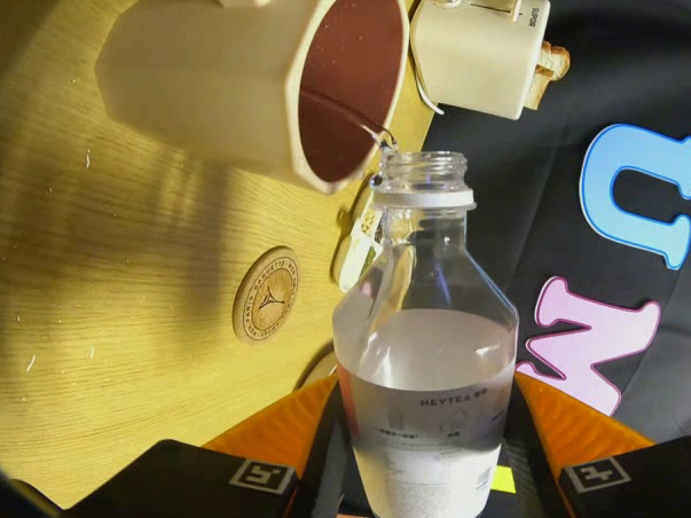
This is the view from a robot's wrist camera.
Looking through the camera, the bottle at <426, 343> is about 9.9 centimetres away.
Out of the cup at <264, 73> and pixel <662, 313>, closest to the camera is the cup at <264, 73>.
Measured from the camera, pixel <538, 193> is 65.8 centimetres away.
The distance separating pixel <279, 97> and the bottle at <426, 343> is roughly 8.0 centimetres.
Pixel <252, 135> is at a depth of 8.6 centimetres.
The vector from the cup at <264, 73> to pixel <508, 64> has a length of 39.0 centimetres.
